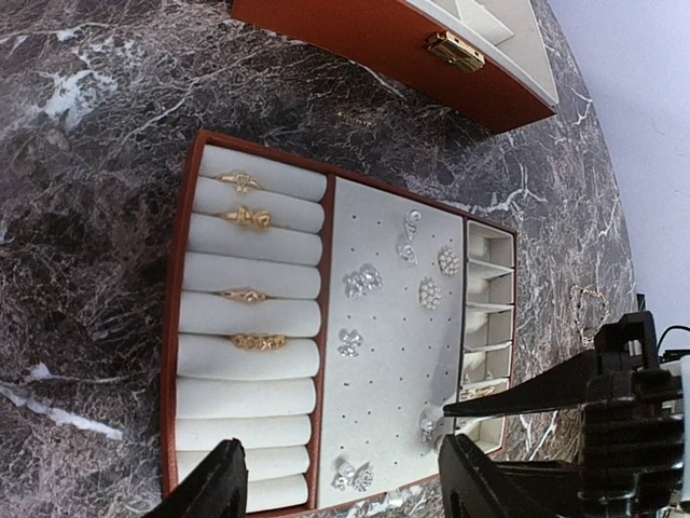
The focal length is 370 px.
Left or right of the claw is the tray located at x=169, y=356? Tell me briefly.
Should be left.
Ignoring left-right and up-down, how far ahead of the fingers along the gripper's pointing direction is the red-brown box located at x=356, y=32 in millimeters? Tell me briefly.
Close to 146 mm.
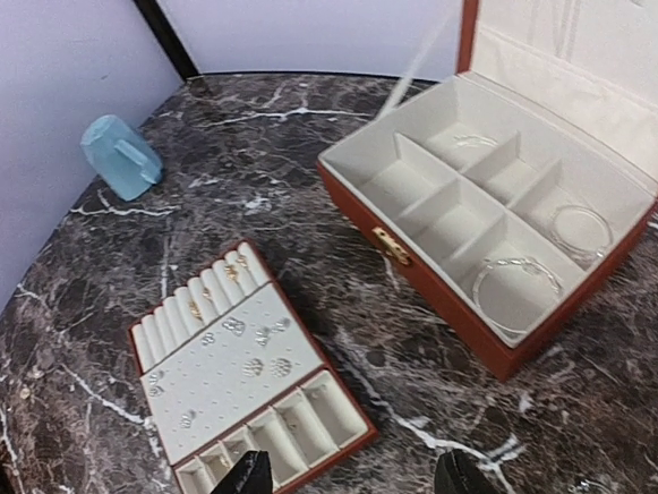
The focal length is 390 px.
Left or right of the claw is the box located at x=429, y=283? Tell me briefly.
Should be right.
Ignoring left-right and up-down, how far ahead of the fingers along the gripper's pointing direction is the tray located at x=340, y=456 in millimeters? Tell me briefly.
Close to 98 mm.
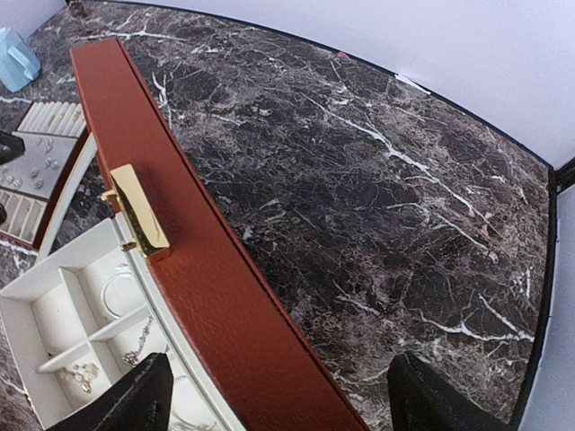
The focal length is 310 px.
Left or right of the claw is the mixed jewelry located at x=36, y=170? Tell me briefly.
Should be left.
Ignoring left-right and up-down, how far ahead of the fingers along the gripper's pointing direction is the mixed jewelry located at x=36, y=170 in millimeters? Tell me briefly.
Close to 245 mm.
